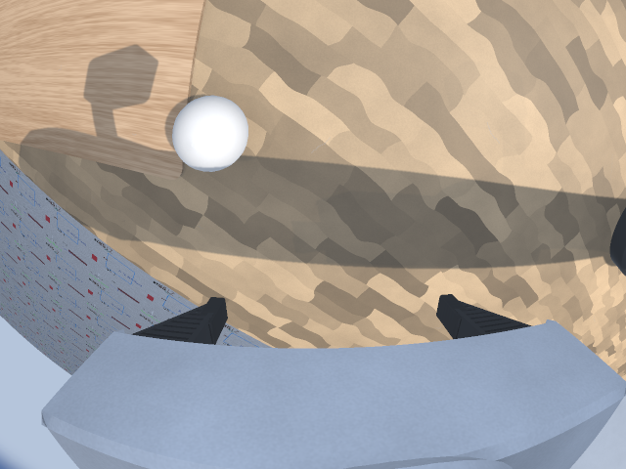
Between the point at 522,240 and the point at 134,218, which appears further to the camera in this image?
the point at 134,218

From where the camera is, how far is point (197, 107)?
11.9 cm

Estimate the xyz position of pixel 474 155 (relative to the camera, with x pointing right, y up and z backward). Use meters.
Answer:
(0.094, 0.046, -0.149)

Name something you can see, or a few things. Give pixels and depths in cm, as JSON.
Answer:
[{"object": "ball", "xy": [210, 133], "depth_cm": 12.0}]

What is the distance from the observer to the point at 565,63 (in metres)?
0.106

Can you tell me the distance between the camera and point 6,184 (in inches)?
40.44

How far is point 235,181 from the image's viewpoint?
0.175m

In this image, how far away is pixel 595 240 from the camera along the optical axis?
6.57 inches

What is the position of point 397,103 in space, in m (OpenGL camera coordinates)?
(0.044, 0.069, -0.139)

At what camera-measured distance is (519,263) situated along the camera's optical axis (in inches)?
7.38

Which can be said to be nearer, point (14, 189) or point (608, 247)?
point (608, 247)

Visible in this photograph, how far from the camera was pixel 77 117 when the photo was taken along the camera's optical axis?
5.94 inches

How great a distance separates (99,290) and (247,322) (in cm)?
166.9

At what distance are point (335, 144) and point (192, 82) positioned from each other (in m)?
0.090

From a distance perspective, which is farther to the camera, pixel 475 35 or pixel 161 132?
pixel 161 132

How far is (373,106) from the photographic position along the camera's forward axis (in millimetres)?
142

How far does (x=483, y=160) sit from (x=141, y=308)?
1.702 meters

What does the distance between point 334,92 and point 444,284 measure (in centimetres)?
15.7
